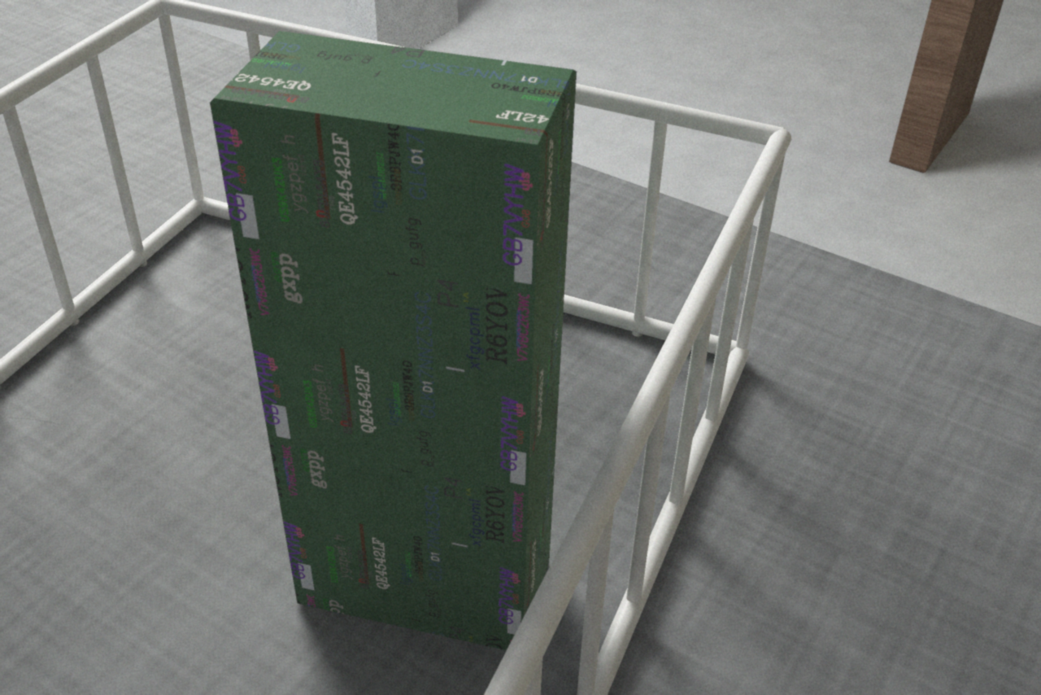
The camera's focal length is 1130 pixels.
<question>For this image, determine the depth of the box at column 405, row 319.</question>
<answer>28.9 centimeters</answer>
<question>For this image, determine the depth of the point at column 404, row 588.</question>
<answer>36.2 centimeters</answer>
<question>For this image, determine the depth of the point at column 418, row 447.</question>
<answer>31.9 centimeters</answer>
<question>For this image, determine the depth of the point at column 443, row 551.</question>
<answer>34.5 centimeters</answer>
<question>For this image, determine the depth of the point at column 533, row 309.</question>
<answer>27.7 centimeters</answer>
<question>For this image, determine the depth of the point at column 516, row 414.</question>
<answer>30.1 centimeters</answer>
